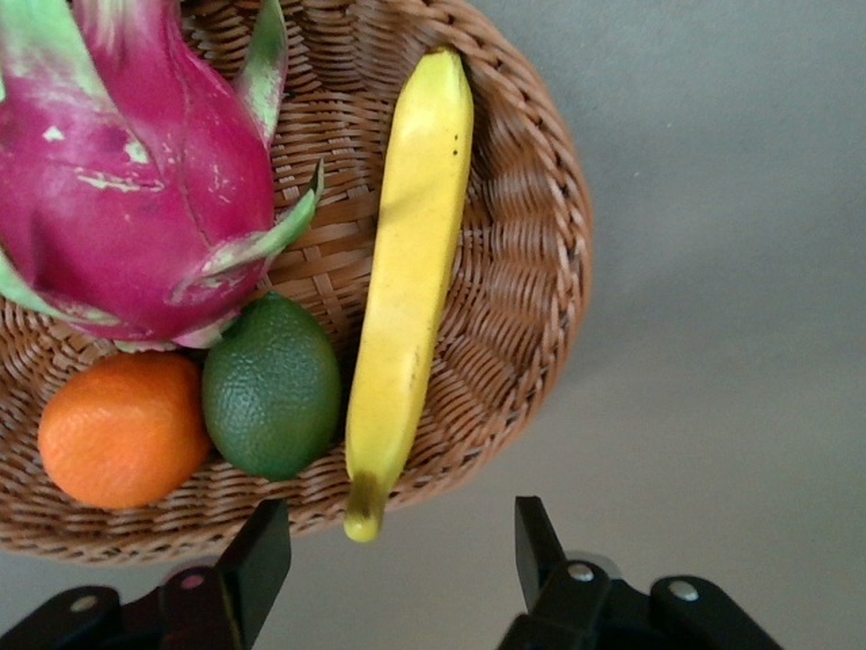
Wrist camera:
(1) Work out how long the yellow banana is. I need it in inches. Format: JSON
Solution: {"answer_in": 7.4}
(2) Set the gripper width for the yellow banana: how wide is it (inches)? Format: JSON
Solution: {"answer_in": 1.3}
(3) Report the depth value at the wicker basket. I need it in inches. Format: JSON
Solution: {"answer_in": 9.2}
